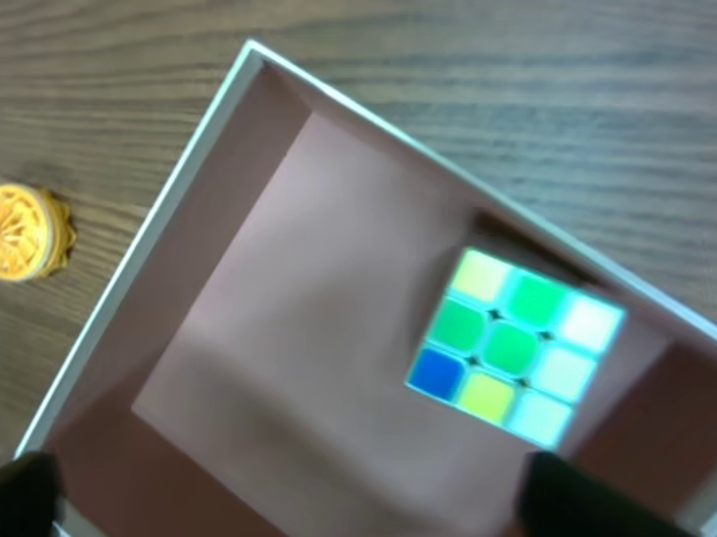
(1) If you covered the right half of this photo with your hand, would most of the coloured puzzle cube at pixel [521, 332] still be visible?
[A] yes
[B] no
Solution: B
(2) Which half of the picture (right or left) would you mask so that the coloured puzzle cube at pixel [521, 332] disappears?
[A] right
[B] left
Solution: A
